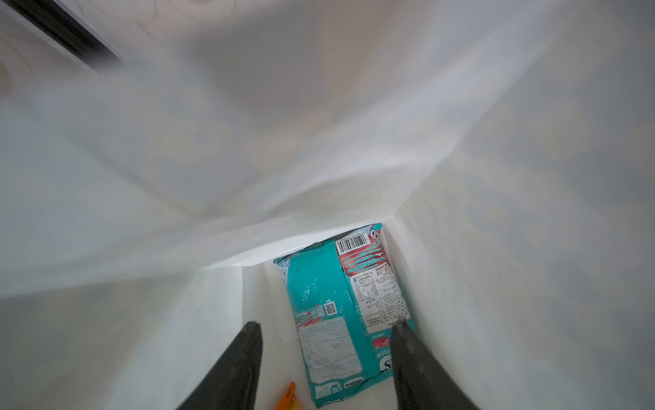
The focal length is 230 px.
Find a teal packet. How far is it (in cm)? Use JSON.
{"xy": [349, 305], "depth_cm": 26.0}
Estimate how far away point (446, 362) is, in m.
0.222
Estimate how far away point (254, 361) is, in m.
0.085
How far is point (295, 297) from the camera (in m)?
0.271
